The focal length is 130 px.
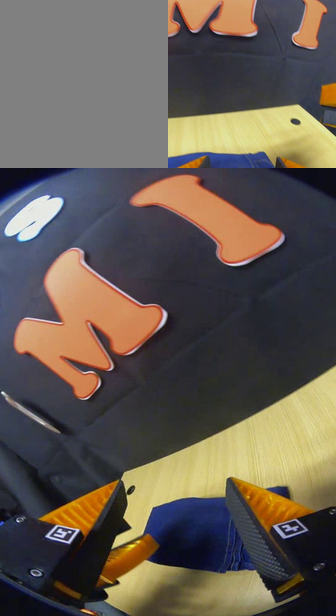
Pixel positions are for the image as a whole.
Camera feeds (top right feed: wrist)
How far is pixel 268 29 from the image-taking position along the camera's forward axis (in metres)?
0.401

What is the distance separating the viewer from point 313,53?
454 millimetres

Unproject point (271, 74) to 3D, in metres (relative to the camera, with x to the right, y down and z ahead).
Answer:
(0.075, -0.045, 0.490)

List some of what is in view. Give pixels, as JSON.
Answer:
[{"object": "pale wooden table", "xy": [228, 128]}]

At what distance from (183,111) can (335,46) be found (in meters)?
0.690

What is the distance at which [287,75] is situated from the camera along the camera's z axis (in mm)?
501

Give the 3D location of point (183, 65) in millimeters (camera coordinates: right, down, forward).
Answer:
(-210, -75, 353)

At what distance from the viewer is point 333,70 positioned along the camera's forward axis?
19.43 inches

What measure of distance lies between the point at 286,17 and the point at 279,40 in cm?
10.5

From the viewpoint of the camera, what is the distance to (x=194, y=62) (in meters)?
0.368

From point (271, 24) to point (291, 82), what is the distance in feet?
0.904

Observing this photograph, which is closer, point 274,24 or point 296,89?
point 274,24

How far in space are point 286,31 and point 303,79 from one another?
239 millimetres

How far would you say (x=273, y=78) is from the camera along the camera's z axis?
0.500 meters

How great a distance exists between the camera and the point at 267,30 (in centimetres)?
40.3

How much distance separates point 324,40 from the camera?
421 millimetres
